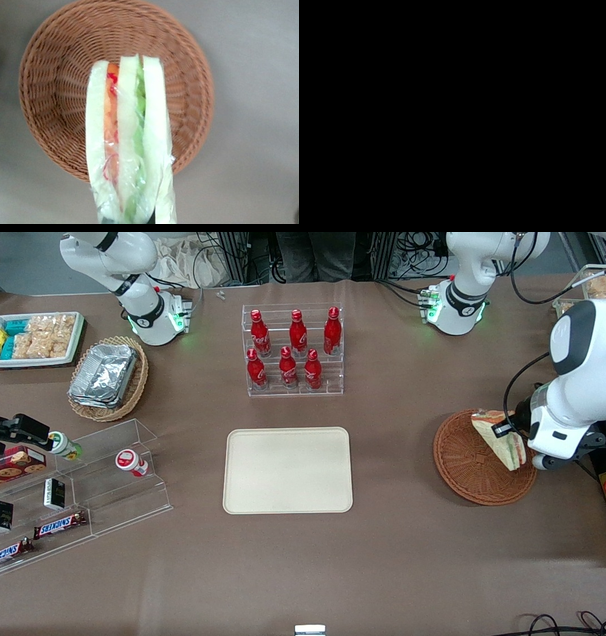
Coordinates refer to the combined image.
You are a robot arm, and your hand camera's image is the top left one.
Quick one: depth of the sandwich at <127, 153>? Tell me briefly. The range from the camera to the sandwich at <127, 153> is 5.2 in.
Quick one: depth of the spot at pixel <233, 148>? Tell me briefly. The range from the camera to the spot at pixel <233, 148> is 17.9 in.
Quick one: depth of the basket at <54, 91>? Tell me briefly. The range from the camera to the basket at <54, 91> is 17.7 in.
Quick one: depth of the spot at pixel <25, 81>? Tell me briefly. The range from the camera to the spot at pixel <25, 81> is 16.0 in.
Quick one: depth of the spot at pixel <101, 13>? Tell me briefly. The range from the camera to the spot at pixel <101, 13> is 15.0 in.
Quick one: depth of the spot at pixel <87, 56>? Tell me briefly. The range from the camera to the spot at pixel <87, 56> is 16.9 in.
